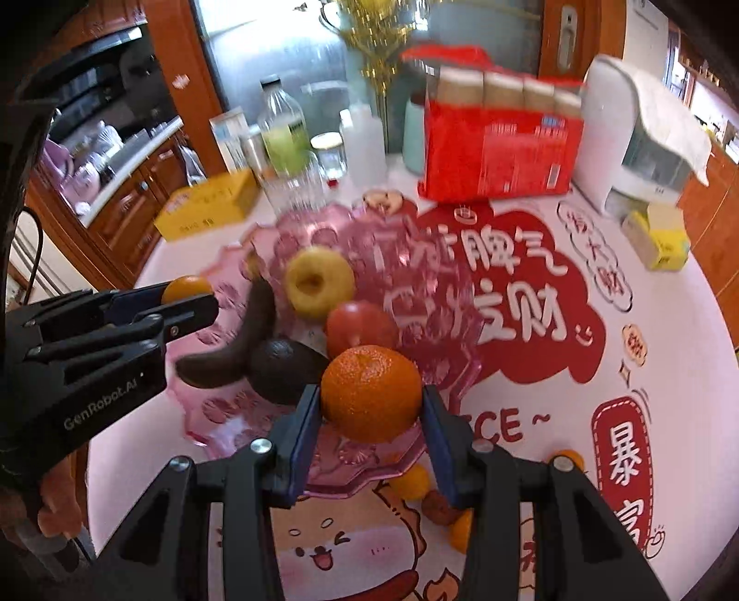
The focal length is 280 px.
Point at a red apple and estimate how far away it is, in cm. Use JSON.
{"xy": [355, 322], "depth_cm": 21.0}
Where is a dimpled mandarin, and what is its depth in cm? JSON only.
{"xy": [370, 387], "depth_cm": 10.4}
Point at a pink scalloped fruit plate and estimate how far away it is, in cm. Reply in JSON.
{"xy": [404, 268], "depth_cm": 27.2}
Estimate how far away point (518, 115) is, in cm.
25.8
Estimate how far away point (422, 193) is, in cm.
39.1
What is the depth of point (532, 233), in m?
0.340
